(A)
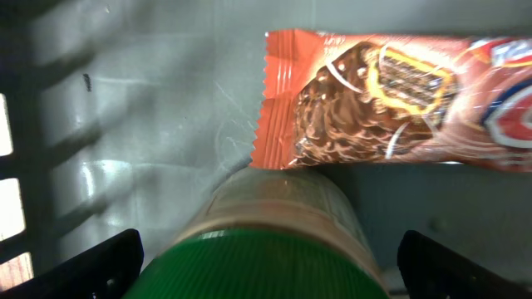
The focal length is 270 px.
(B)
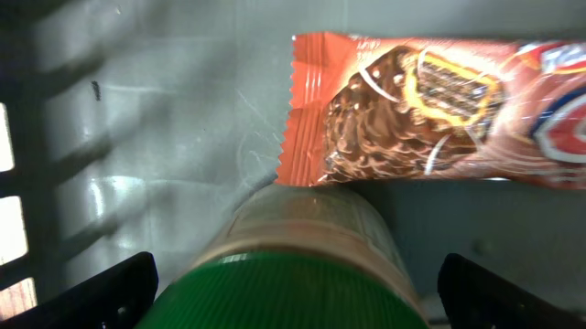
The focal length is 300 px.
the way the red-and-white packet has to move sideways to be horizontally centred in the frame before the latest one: left.
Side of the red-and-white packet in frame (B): right.
